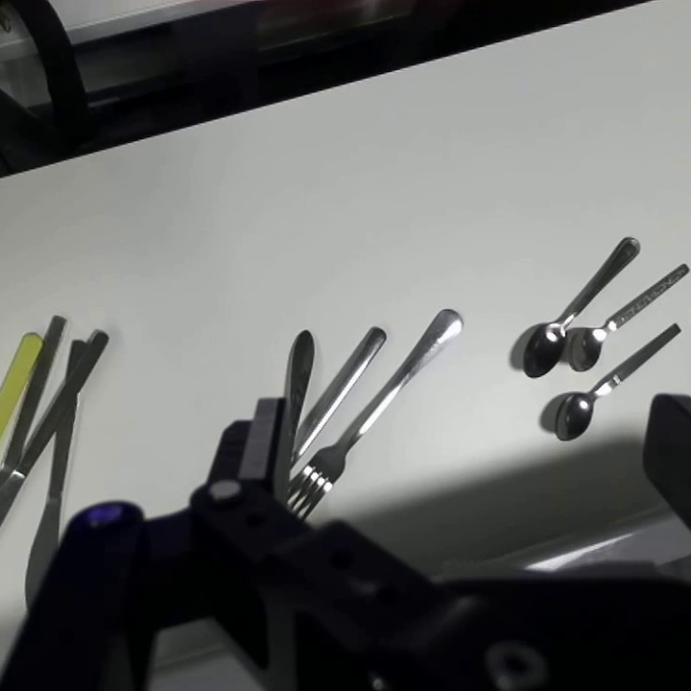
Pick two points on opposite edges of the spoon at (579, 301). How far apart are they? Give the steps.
Real size ≈ 13.3 cm
Edge pixels: (526, 373), (627, 237)
Size in the image = sqrt((627 - 526)^2 + (373 - 237)^2) = 169 px
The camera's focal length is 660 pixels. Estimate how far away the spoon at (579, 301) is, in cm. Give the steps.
Depth = focal length * real size / size in the image = 660 * 13.3 / 169 = 51.9 cm
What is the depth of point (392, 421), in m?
0.50
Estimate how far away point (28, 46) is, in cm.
43.7
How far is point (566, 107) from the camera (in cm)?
49.8
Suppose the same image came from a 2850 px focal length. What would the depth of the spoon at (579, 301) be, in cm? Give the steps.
Depth = focal length * real size / size in the image = 2850 * 13.3 / 169 = 224.3 cm
